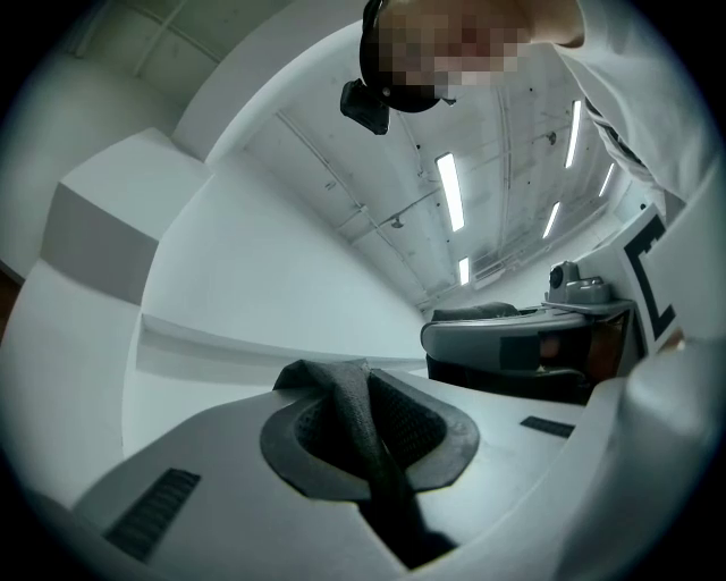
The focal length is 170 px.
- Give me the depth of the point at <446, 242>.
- Estimated at 119.7 in.
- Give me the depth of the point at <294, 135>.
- Estimated at 46.6 in.
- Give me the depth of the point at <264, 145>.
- Estimated at 46.0 in.
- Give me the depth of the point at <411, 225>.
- Estimated at 100.0 in.
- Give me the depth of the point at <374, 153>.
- Estimated at 64.2 in.
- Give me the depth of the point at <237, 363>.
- Estimated at 24.8 in.
